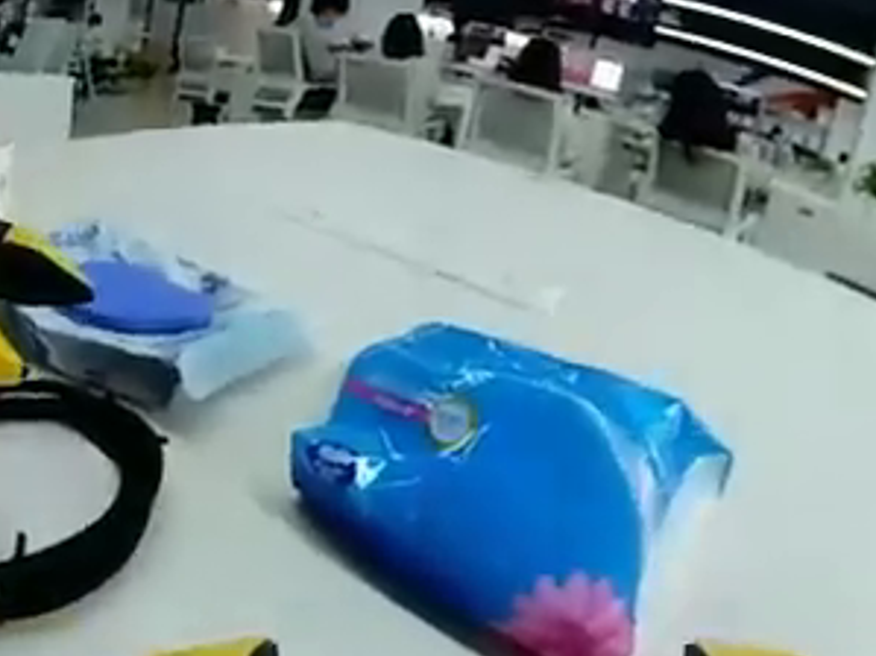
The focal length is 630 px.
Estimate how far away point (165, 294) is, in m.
0.321
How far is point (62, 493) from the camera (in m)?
0.197
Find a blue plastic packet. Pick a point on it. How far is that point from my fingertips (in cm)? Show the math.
Where the fingertips would meet: at (523, 627), depth ≈ 12.8 cm
Blue plastic packet: at (508, 478), depth ≈ 18.4 cm
Forward = object depth − fingertip depth = 18.4 − 12.8 = 5.6 cm
Right of the fingertips ≈ 0.0 cm
Down from the fingertips ≈ -2.4 cm
Distance = √(forward² + right² + down²) = √(5.6² + 0.0² + (-2.4)²) = 6.1 cm
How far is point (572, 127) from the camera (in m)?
2.740
